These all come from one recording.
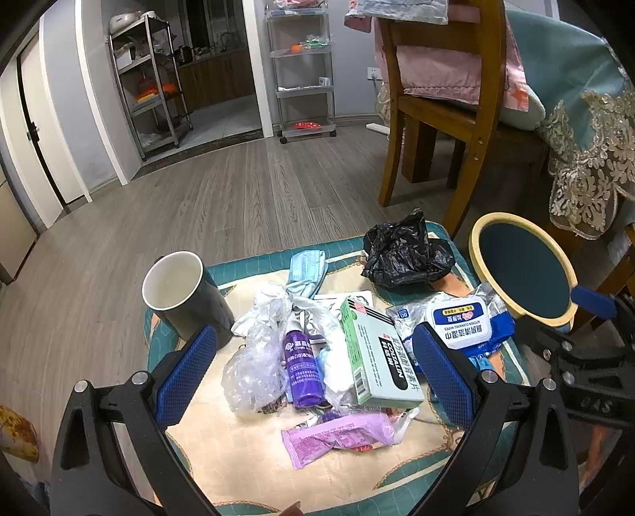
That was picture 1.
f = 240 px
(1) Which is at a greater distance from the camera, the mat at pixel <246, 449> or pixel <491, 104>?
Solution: pixel <491, 104>
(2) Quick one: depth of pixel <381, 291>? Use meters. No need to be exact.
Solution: 0.34
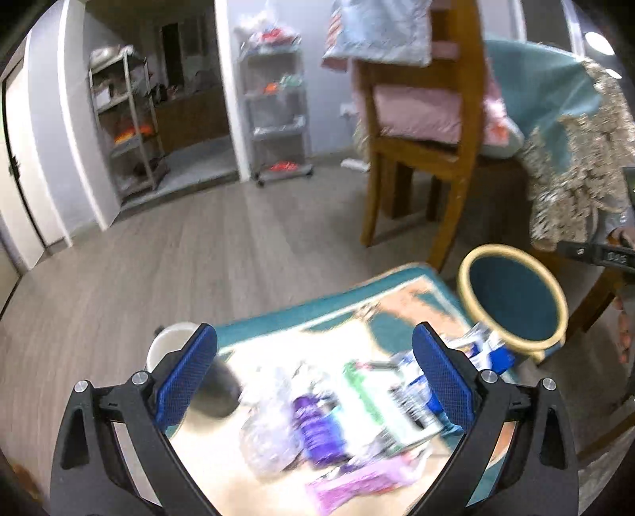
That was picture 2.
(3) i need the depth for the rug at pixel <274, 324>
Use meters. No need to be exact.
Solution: 0.37
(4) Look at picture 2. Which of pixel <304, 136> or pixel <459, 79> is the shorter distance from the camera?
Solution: pixel <459, 79>
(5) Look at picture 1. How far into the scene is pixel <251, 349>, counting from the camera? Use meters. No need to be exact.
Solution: 0.25
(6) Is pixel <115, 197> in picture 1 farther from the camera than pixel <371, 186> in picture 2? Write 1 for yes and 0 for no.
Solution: 1
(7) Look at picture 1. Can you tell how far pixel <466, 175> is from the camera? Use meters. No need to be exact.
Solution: 0.45
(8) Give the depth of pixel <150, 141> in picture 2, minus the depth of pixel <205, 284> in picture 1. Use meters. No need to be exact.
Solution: 1.56
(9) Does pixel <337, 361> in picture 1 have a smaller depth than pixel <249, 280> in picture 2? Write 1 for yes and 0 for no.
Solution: 1
